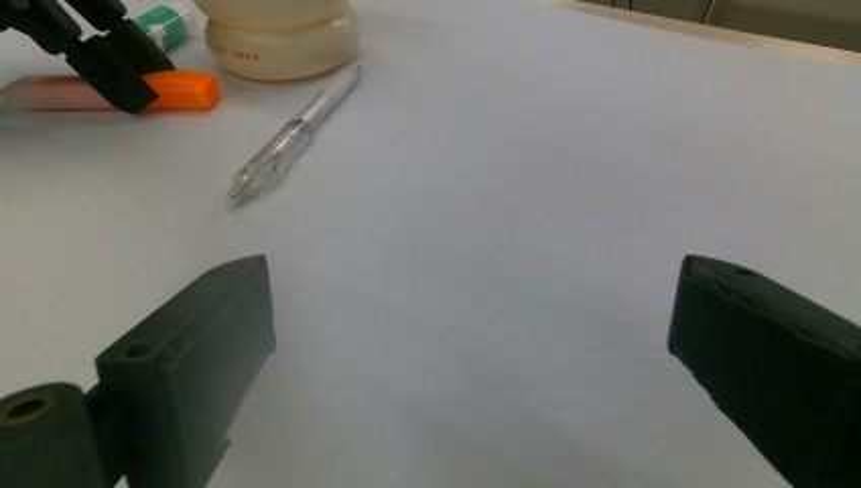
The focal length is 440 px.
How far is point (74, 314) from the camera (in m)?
0.16
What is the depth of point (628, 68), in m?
0.30
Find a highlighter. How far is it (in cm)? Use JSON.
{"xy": [187, 88], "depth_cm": 25.2}
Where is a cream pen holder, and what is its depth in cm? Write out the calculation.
Position in the image: (277, 39)
Edges: (208, 40), (356, 40)
Apparent span = 356 - 208 = 148 px
True span ~ 9.1 cm
Distance from the camera = focal length * true span / apparent span = 440 * 9.1 / 148 = 27.1 cm
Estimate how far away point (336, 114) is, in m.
0.26
